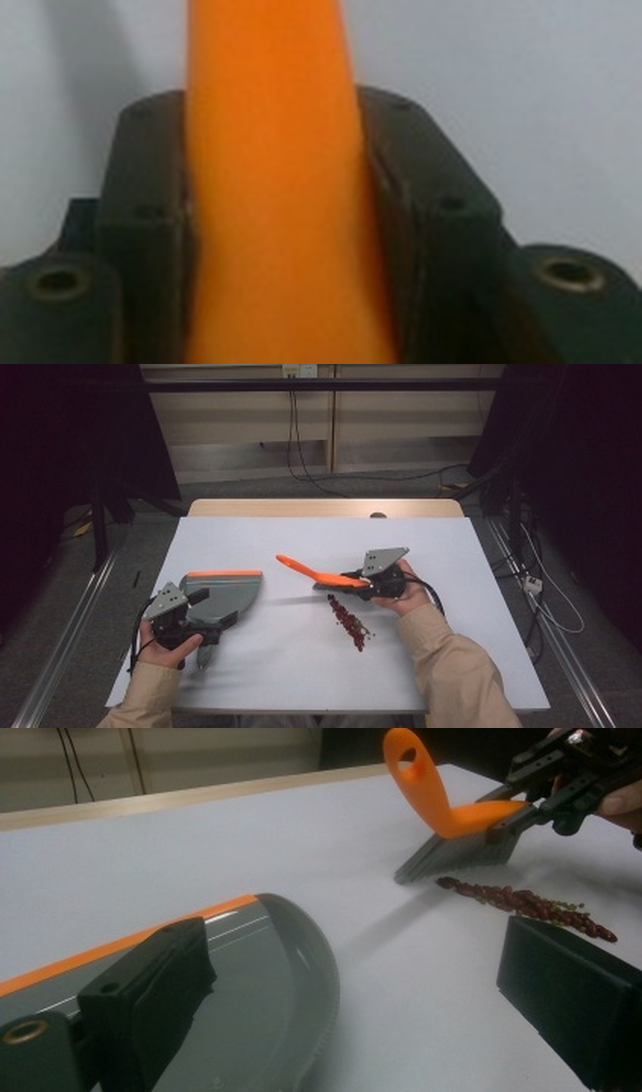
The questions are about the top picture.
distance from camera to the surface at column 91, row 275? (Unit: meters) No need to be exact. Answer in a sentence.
The estimated depth of the surface at column 91, row 275 from the camera is 0.07 meters.

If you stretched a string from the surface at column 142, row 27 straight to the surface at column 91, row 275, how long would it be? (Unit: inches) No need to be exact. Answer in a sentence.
Taking depth into account, the surface at column 142, row 27 and the surface at column 91, row 275 are 5 inches apart.

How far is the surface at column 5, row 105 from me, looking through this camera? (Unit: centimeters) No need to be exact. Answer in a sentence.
From where the picture was taken, the surface at column 5, row 105 is about 16 centimeters away.

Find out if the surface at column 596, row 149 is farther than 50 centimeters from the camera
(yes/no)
no

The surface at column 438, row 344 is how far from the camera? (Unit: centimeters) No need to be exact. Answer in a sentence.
The surface at column 438, row 344 sits 8 centimeters from the camera.

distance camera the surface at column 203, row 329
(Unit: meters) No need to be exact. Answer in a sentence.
The depth of the surface at column 203, row 329 is 0.08 meters.

